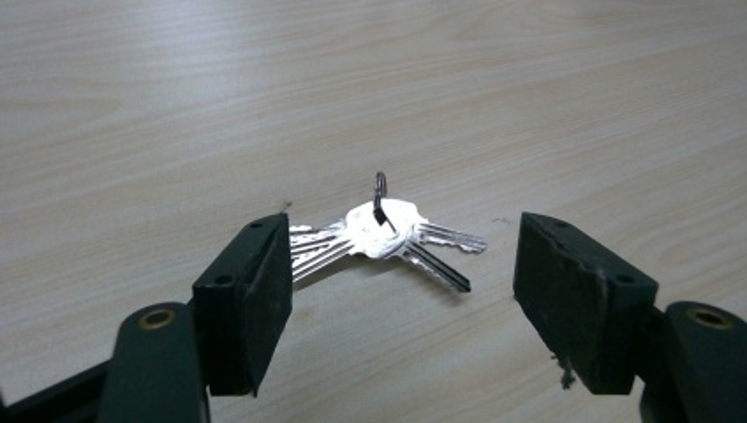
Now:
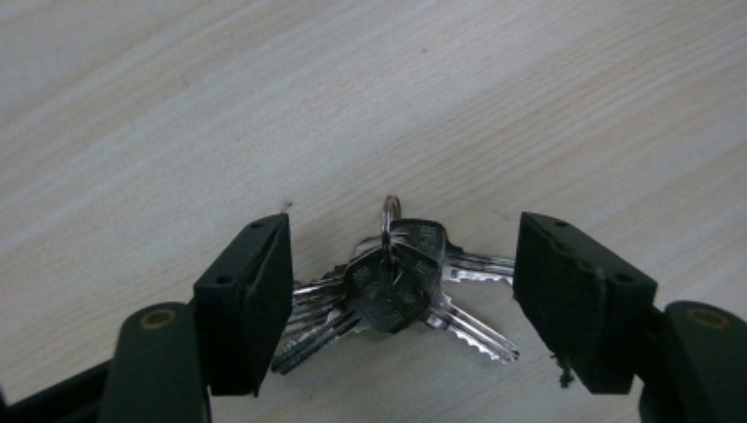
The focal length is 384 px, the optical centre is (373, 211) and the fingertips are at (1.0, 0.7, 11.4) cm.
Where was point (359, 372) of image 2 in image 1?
[347, 299]
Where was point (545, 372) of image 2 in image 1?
[499, 316]
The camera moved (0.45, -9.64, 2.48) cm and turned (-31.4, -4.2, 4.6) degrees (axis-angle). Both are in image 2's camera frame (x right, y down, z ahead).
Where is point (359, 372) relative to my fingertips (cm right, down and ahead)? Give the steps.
Same point in image 1: (347, 299)
Lens distortion: small
Without the rotation = (347, 299) rotated by (31.4, 4.2, -4.6) degrees = (374, 83)
Parallax in y = 83 - 372 = -289 px
Pixels from centre = 83 - 211 = -128 px
Depth = (focal length * move down - pixels from centre * move ahead) / parallax = (384 * (-9.64) - (-128) * 2.48) / (-289) = (-3701.76 - (-317.44)) / (-289) = -3384.32 / (-289) = 11.7 cm
Right of the camera = (x - centre x) * depth / focal length = (359 - 373) * 11.7 / 384 = -0.4 cm
Down from the camera = (y - centre y) * depth / focal length = (372 - 211) * 11.7 / 384 = 4.9 cm
Offset = (right, down, depth) - fingertips = (-0.4, 4.9, 11.7) - (1.0, 0.7, 11.4) = (-1.4, 4.2, 0.3) cm
Between the fingers? no
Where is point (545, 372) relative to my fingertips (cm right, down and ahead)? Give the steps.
Same point in image 1: (499, 316)
Lens distortion: small
Without the rotation = (499, 316) rotated by (31.4, 4.2, -4.6) degrees = (533, 88)
Parallax in y = 88 - 372 = -284 px
Pixels from centre = 88 - 211 = -123 px
Depth = (focal length * move down - pixels from centre * move ahead) / parallax = (384 * (-9.64) - (-123) * 2.48) / (-284) = (-3701.76 - (-305.04)) / (-284) = -3396.72 / (-284) = 12.0 cm
Right of the camera = (x - centre x) * depth / focal length = (545 - 373) * 12.0 / 384 = 5.4 cm
Down from the camera = (y - centre y) * depth / focal length = (372 - 211) * 12.0 / 384 = 5.0 cm
Offset = (right, down, depth) - fingertips = (5.4, 5.0, 12.0) - (1.0, 0.7, 11.4) = (4.4, 4.3, 0.6) cm
Between the fingers? no
